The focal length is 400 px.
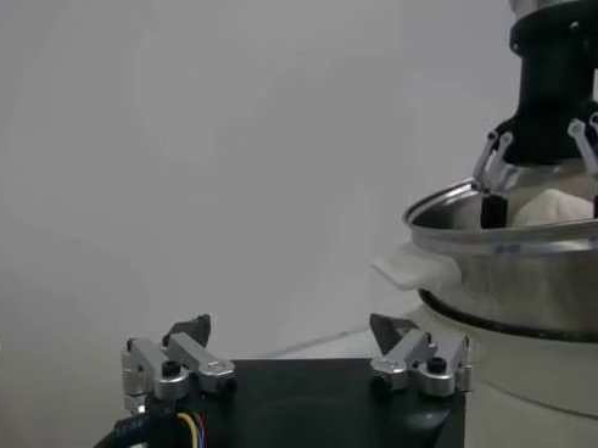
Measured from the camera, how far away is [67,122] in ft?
1.954

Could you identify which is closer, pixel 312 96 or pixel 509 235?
pixel 509 235

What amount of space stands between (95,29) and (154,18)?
3.54 inches

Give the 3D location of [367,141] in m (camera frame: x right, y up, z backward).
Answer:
(0.107, 0.130, -0.646)

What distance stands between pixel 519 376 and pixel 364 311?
0.409 meters

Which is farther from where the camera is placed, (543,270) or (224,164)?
(224,164)

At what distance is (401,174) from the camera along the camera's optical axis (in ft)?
2.160

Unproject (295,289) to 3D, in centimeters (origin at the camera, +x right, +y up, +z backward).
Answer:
(-0.8, -10.9, -67.1)

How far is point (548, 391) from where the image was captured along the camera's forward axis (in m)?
0.270

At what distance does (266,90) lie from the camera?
619 mm

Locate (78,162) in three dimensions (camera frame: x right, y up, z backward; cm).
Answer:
(-34.8, 9.7, -60.6)

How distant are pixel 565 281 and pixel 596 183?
9.8cm

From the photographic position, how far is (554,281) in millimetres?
243

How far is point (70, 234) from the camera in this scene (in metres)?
0.622

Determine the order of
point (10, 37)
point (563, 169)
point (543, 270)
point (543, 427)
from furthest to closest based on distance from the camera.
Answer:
point (10, 37)
point (563, 169)
point (543, 427)
point (543, 270)

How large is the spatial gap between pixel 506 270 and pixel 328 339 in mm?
461

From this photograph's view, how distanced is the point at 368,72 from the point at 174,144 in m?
0.322

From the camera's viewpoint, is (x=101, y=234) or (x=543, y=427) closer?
(x=543, y=427)

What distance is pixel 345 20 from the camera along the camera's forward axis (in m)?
0.616

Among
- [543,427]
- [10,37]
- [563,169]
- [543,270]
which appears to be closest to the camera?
[543,270]

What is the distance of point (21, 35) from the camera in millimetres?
571

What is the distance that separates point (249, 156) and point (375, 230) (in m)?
0.239

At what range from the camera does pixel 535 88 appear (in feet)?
1.060
